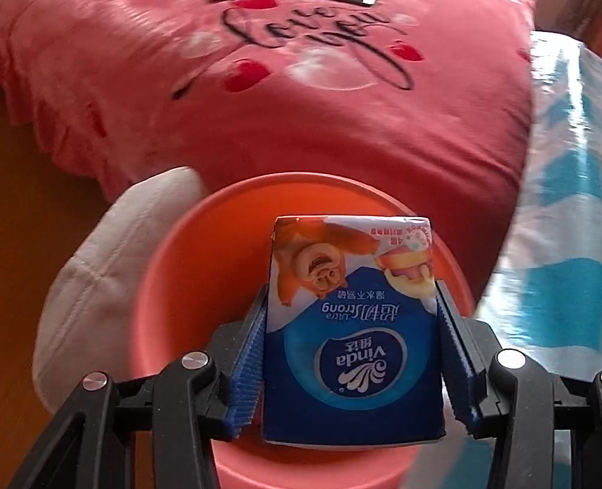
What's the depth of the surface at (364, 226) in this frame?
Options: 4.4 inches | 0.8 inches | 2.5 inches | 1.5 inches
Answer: 4.4 inches
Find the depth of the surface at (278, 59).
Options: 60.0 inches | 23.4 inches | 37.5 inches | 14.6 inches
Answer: 14.6 inches
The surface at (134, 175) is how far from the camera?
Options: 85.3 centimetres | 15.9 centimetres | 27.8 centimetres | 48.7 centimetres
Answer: 48.7 centimetres
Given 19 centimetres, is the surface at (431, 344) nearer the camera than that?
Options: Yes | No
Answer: Yes
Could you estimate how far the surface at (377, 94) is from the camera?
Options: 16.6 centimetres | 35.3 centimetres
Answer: 35.3 centimetres
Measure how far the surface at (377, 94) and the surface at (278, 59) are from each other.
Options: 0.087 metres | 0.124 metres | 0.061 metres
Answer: 0.124 metres
